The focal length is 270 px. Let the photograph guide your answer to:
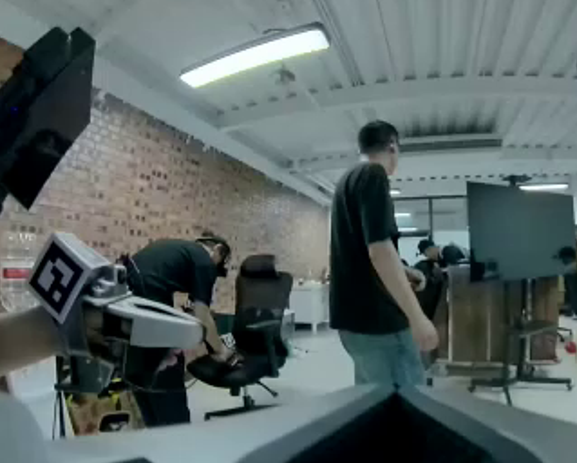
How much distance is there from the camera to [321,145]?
4.076 meters

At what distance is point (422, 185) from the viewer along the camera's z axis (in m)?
4.173

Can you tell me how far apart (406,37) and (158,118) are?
2.315 metres

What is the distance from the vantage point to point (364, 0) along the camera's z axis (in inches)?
60.93

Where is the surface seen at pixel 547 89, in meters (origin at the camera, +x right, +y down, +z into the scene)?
(2.266, -1.443, 1.616)

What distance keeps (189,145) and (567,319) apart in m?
5.909

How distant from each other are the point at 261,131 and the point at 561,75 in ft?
11.788

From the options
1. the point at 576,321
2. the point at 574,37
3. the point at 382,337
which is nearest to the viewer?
the point at 382,337

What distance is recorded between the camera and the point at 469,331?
6.401ft

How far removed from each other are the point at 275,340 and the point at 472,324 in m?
1.692

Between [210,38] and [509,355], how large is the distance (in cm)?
351.9

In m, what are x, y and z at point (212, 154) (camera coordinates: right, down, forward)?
(-0.901, -0.874, 3.297)

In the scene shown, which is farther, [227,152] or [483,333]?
[227,152]

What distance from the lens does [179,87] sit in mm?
2775

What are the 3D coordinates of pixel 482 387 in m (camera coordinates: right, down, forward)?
(1.528, 1.373, 1.692)

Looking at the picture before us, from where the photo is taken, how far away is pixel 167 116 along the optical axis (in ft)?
8.901

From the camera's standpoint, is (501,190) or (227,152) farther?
(227,152)

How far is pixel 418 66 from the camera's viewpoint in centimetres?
207.5

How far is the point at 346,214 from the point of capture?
1.002m

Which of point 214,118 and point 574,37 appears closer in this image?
point 574,37

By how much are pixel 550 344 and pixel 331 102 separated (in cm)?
317.0

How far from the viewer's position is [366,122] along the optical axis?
3.244m

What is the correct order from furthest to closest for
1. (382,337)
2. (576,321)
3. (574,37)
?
(576,321), (574,37), (382,337)
